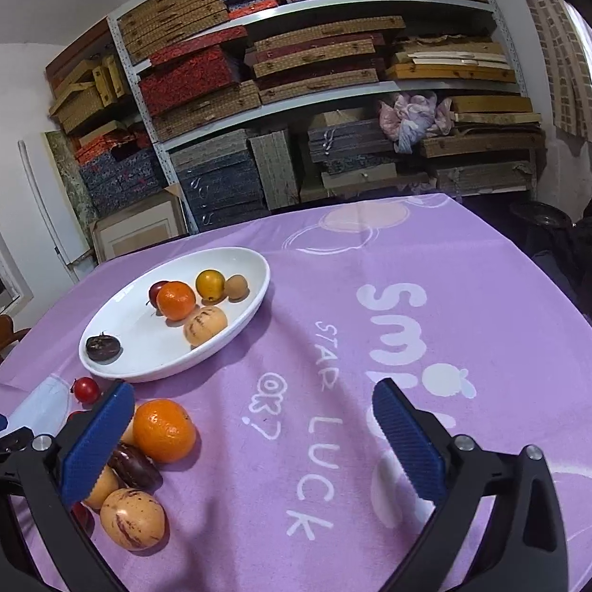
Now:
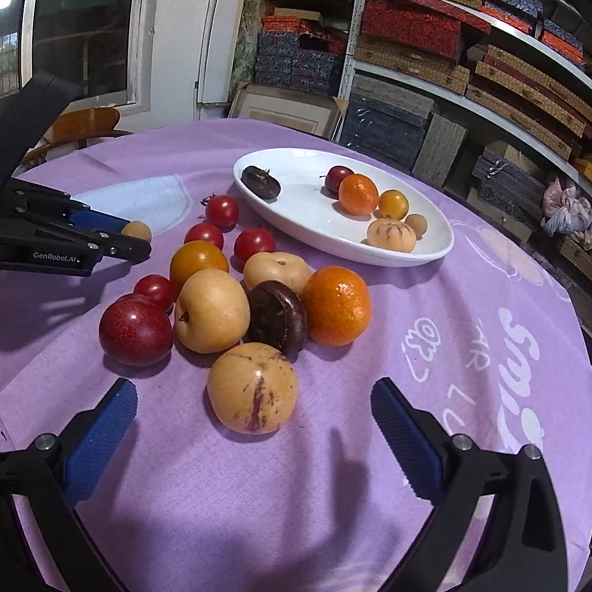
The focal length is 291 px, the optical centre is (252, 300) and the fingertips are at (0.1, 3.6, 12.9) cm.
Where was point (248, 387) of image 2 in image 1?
[114, 524]
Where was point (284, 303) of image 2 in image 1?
[118, 456]
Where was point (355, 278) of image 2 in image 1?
[160, 404]
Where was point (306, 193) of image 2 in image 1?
[145, 324]
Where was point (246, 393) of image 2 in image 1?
[115, 528]
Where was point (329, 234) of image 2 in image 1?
[150, 370]
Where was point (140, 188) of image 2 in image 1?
[36, 398]
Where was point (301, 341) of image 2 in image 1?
[150, 470]
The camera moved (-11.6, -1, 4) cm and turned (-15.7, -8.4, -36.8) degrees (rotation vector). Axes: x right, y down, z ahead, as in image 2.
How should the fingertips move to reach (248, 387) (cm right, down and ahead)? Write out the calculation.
Same point in image 1: (114, 524)
Lens distortion: too large to triangulate
Estimated depth ~ 12.2 cm
Right of the camera ~ -0.2 cm
Down from the camera ~ 3.8 cm
From the fingertips = (right, down, depth) - fingertips = (-0.2, 3.8, 12.2) - (0.1, 3.6, 12.9) = (-0.3, 0.2, -0.7) cm
Between the fingers? yes
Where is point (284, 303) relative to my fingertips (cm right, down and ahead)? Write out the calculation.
Same point in image 1: (118, 456)
Lens distortion: too large to triangulate
Estimated depth ~ 15.1 cm
Right of the camera = (x - centre x) * depth / focal length = (284 - 252) * 15.1 / 291 = 1.7 cm
Down from the camera = (y - centre y) * depth / focal length = (303 - 300) * 15.1 / 291 = 0.2 cm
From the fingertips = (right, down, depth) - fingertips = (1.7, 0.2, 15.1) - (0.1, 3.6, 12.9) = (1.6, -3.4, 2.2) cm
Between the fingers? no
